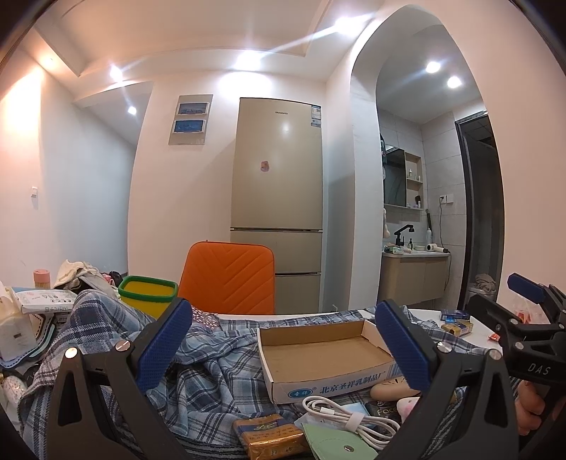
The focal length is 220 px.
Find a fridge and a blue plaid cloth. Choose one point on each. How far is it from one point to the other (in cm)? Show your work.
Fridge: at (278, 157), depth ~ 118.8 cm
Blue plaid cloth: at (213, 384), depth ~ 25.3 cm
Offset in the image plane ~ 67.1 cm
Depth offset = 118.8 - 25.3 = 93.5 cm
Distance = sqrt(offset in the image plane**2 + depth offset**2) = sqrt(67.1**2 + 93.5**2) = 115.1 cm
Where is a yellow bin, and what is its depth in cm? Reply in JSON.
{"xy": [158, 289], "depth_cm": 45.1}
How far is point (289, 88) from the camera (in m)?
1.704
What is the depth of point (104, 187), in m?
2.280
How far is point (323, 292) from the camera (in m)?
1.829
